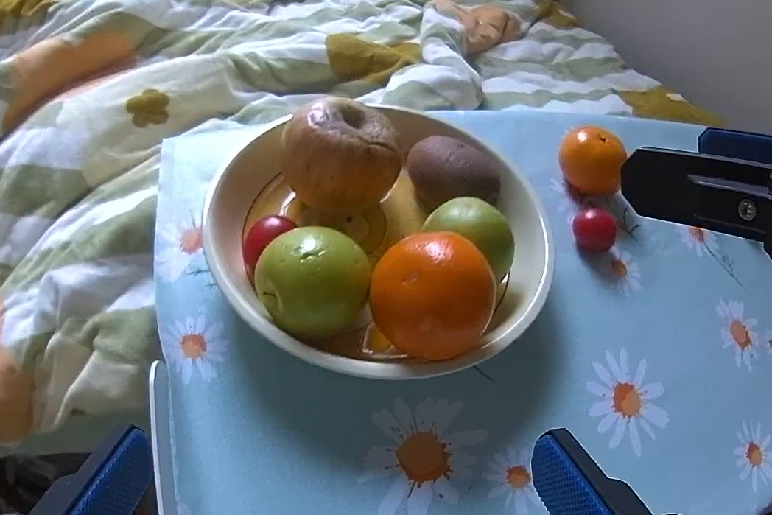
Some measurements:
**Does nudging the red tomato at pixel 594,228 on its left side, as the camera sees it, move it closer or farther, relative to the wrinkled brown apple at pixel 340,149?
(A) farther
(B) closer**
(A)

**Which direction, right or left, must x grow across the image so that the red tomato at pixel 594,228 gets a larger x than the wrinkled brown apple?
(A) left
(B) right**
(B)

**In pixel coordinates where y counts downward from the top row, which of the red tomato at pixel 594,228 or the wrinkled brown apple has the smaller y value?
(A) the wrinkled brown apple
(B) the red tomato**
(A)

